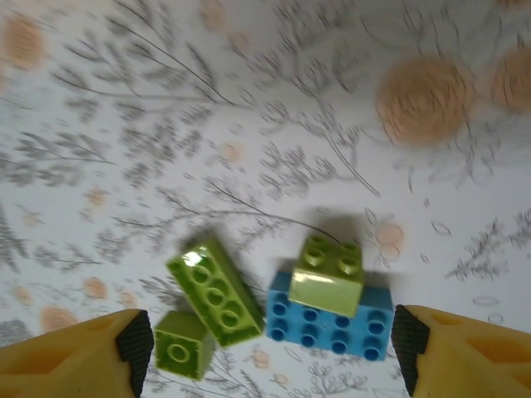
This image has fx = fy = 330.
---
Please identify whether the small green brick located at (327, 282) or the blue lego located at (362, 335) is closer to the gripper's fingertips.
The small green brick.
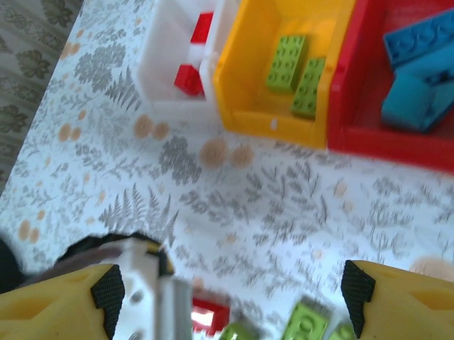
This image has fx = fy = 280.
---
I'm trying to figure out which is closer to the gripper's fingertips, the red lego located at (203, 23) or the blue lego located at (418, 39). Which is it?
The blue lego.
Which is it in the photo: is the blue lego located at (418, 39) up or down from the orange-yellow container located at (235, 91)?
Up.
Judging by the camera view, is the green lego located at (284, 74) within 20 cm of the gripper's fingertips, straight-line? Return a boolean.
False
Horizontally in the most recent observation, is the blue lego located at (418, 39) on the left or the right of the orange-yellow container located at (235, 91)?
Right.
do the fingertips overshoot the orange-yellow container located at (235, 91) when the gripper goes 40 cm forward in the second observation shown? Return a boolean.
True
